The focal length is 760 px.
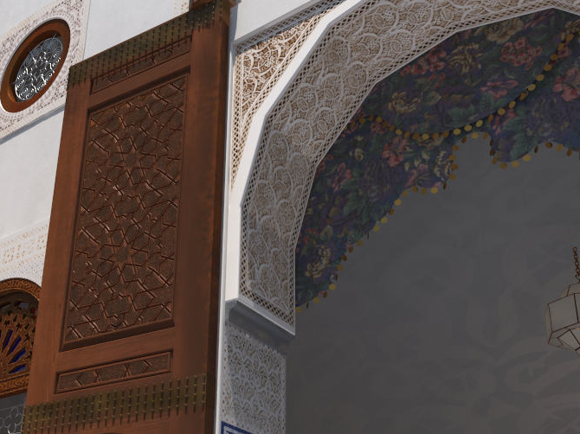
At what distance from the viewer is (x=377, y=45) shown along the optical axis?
2.15 metres

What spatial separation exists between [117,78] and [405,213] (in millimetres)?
2540

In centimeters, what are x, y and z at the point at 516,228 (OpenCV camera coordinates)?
(118, 7, 413)

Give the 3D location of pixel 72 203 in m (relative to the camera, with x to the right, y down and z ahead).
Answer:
(-0.62, -0.04, 2.19)

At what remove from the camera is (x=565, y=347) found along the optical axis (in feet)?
9.46

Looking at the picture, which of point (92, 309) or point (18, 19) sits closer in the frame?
point (92, 309)

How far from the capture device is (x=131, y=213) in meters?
2.06

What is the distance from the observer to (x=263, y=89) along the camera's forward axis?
210 centimetres

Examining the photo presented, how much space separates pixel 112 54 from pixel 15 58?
0.79 m

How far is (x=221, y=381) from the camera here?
67.7 inches

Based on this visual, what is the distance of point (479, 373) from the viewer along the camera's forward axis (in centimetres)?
385

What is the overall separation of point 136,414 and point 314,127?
94 centimetres

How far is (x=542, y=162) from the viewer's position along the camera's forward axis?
4230 mm

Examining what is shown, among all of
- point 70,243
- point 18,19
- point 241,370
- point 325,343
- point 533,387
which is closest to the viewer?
point 241,370

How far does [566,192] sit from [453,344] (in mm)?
956

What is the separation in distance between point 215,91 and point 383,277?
2536 millimetres

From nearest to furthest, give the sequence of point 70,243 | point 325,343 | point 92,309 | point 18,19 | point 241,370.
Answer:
point 241,370, point 92,309, point 70,243, point 18,19, point 325,343

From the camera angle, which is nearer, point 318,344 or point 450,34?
point 450,34

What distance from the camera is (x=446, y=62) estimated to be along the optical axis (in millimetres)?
2159

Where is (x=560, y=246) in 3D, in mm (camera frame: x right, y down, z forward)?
(1354, 159, 3947)

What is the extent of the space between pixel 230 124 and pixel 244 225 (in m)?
0.31

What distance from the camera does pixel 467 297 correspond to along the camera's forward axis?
4086mm

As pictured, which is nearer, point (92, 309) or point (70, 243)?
point (92, 309)
